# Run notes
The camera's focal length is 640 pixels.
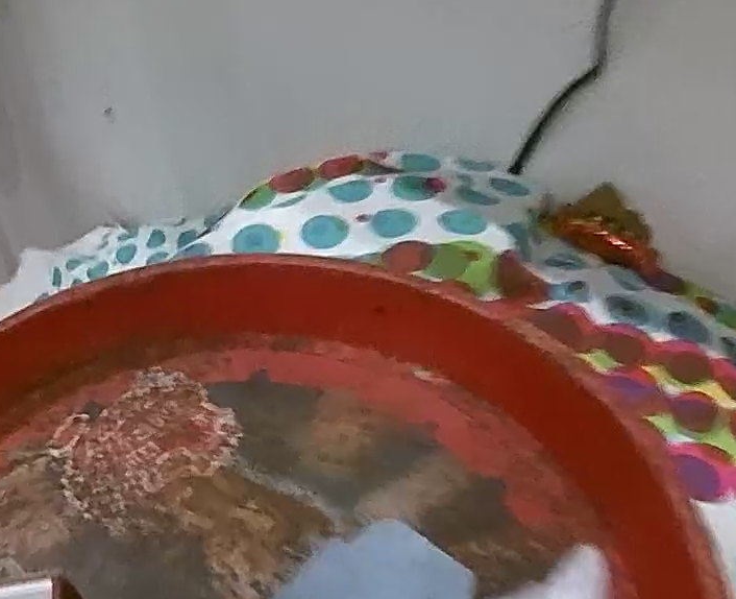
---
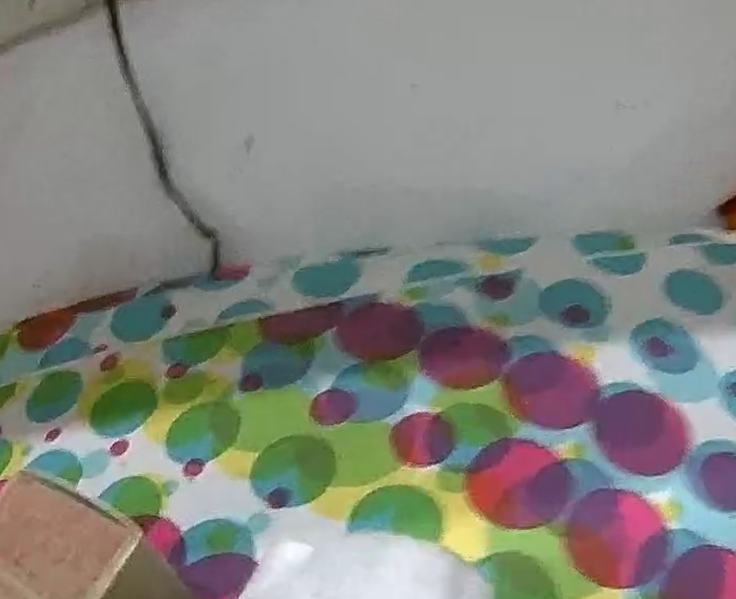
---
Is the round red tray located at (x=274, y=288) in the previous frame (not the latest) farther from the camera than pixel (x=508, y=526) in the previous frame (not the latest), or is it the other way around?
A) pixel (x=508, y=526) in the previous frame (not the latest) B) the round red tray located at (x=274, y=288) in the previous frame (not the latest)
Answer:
B)
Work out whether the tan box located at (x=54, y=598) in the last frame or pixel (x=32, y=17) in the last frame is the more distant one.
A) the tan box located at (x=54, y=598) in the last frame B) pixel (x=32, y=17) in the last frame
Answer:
B)
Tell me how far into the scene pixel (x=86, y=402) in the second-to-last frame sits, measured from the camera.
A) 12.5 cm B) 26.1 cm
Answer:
B)
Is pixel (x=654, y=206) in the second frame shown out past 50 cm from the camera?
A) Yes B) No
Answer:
B)
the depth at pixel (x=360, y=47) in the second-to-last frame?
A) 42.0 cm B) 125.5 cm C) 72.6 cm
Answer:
A)
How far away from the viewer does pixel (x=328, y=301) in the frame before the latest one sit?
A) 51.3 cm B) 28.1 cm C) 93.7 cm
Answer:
B)
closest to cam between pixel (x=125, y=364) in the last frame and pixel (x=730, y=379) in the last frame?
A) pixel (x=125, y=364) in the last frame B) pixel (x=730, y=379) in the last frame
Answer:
B)
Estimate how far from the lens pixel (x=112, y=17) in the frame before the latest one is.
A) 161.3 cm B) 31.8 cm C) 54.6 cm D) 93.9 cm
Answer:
C)
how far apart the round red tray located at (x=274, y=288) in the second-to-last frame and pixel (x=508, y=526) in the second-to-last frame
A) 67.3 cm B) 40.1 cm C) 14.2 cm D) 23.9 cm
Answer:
C)
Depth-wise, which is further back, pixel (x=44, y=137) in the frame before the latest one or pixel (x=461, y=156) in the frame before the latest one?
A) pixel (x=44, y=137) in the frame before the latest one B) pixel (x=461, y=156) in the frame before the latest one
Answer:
A)
